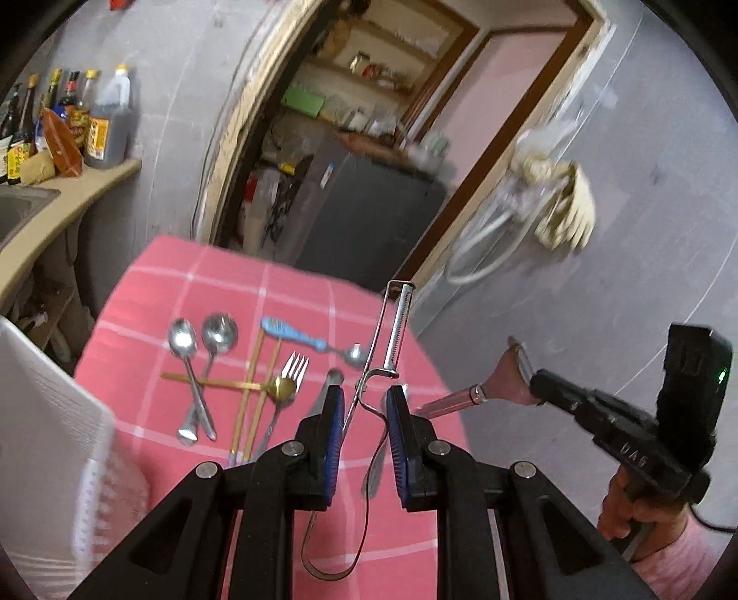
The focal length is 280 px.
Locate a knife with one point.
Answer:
(330, 379)

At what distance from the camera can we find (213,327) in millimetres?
288

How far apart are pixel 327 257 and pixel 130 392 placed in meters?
1.072

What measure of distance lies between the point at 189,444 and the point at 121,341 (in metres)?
0.141

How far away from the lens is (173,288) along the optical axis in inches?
11.65

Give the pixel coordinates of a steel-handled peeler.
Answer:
[466,394]

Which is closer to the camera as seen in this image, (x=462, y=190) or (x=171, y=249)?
(x=171, y=249)

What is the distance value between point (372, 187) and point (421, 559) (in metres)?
1.109

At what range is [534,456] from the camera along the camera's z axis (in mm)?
563

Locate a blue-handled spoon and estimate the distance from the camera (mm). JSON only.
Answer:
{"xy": [295, 334], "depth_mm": 344}

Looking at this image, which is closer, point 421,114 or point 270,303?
point 270,303

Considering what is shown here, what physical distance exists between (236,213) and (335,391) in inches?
63.52

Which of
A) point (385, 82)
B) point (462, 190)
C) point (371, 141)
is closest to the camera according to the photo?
point (462, 190)

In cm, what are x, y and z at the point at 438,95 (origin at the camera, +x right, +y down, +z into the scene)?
(46.5, -143.1, 132.5)

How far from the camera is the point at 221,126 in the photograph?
1.541 feet

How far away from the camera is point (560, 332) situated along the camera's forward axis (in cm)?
59.1

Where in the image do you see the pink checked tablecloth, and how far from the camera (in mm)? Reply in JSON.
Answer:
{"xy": [221, 276], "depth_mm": 344}

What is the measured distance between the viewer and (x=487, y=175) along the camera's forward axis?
721 millimetres

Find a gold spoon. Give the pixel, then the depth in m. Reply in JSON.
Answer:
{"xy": [276, 387], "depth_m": 0.276}

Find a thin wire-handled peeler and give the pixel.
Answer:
(396,333)

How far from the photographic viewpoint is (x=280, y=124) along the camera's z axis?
4.794ft

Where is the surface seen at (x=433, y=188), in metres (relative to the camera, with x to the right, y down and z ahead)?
(0.294, -0.568, 1.091)

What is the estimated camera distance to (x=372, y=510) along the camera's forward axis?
0.781ft
